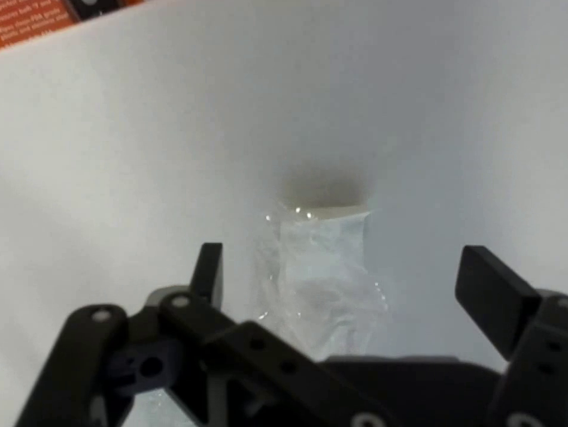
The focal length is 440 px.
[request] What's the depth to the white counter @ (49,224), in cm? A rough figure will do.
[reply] Approximately 22 centimetres.
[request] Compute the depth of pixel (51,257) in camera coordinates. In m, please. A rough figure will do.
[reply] Approximately 0.22 metres.
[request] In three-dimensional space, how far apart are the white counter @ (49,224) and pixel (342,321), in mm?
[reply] Approximately 158 millimetres.
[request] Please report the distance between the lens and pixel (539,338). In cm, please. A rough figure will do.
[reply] Approximately 10 centimetres.
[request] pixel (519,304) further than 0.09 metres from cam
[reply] Yes.
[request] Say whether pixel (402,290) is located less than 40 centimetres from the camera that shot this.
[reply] Yes.
